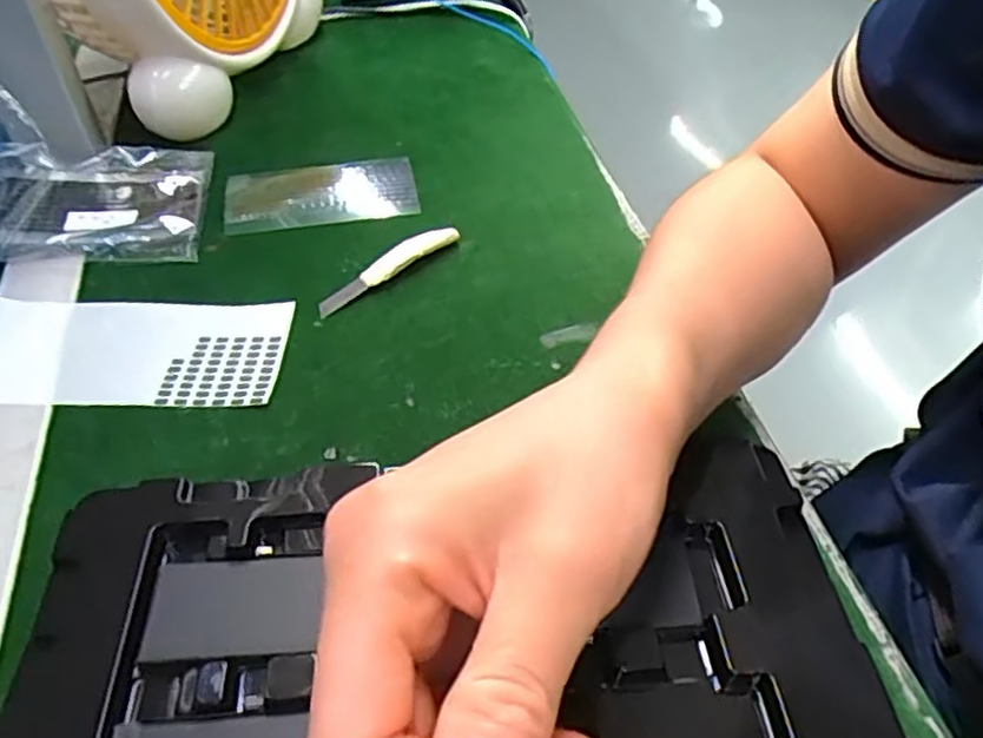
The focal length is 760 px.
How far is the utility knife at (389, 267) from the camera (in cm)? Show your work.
Edge pixels: (318, 306), (453, 228)
Actual size across the line of sight ≈ 8.0 cm
Apparent size = sqrt((453 - 318)^2 + (306 - 228)^2) = 156 px
Distance from the camera = focal length * actual size / apparent size = 760 * 8.0 / 156 = 39.0 cm
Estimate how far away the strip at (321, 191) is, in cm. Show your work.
Edge pixels: (224, 206), (416, 184)
Actual size across the line of sight ≈ 11.4 cm
Apparent size = sqrt((416 - 224)^2 + (206 - 184)^2) = 193 px
Distance from the camera = focal length * actual size / apparent size = 760 * 11.4 / 193 = 44.9 cm
